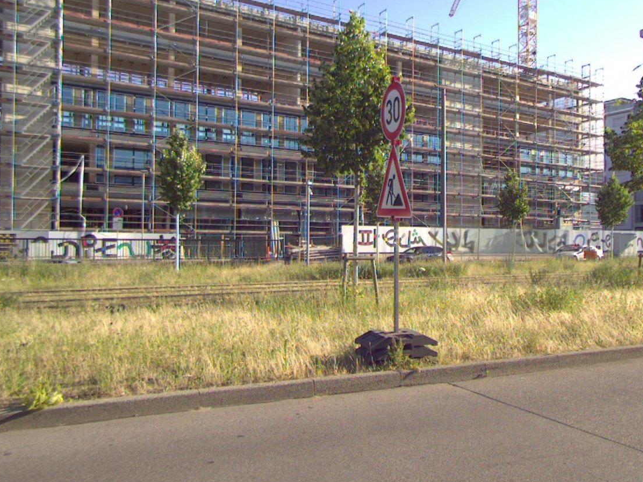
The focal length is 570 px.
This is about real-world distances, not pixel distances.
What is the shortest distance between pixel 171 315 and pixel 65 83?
37.1m

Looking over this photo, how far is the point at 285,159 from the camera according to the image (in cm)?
5022

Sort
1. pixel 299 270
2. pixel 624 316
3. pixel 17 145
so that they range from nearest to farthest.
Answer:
pixel 624 316 < pixel 299 270 < pixel 17 145

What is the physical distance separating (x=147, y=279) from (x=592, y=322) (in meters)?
16.2

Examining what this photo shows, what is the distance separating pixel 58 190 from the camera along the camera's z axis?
1636 inches

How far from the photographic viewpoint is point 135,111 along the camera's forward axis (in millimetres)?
42088

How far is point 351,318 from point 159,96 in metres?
41.3

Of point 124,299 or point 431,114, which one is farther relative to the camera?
point 431,114

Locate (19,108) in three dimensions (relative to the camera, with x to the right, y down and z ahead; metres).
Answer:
(-20.37, -8.62, 40.39)

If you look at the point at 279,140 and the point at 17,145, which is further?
the point at 279,140

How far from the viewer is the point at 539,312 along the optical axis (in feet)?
28.8

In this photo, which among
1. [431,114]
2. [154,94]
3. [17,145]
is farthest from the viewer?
[431,114]

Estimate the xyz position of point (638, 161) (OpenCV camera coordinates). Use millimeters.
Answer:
(9134, -2184, 15724)

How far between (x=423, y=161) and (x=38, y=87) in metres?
33.7

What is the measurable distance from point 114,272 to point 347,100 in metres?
14.3

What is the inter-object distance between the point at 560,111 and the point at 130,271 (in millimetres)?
59155

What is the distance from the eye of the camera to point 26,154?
40467 millimetres

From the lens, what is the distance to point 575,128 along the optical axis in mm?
65183

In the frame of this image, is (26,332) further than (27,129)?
No

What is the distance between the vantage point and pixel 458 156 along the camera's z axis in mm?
58655

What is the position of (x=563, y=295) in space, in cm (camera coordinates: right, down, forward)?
(393, 85, 901)

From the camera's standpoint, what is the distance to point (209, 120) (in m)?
44.6

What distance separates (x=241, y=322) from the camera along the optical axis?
328 inches
